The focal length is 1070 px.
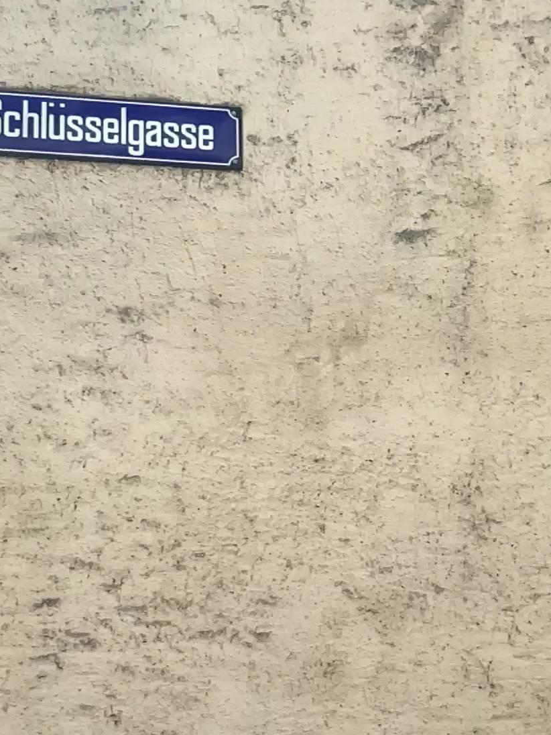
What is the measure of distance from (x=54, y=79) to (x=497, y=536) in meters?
2.02

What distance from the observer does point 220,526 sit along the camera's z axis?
328 centimetres

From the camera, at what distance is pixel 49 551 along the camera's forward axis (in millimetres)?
3172

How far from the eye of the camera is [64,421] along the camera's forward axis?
3.27 m

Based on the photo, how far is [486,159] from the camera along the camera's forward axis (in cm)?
369

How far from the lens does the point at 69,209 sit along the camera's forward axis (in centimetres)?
341

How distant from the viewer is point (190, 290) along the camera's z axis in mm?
3418

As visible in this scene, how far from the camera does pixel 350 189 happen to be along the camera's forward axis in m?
3.58

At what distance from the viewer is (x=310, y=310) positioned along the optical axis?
3.47m

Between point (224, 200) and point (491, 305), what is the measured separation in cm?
94

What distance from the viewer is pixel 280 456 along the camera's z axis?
11.0 feet

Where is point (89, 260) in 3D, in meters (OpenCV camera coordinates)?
(-0.57, -0.33, 3.38)

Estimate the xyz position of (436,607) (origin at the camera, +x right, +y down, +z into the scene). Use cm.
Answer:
(51, 76, 333)

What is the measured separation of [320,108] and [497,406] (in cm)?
114

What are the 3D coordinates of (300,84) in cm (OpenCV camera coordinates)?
(8, -93, 364)
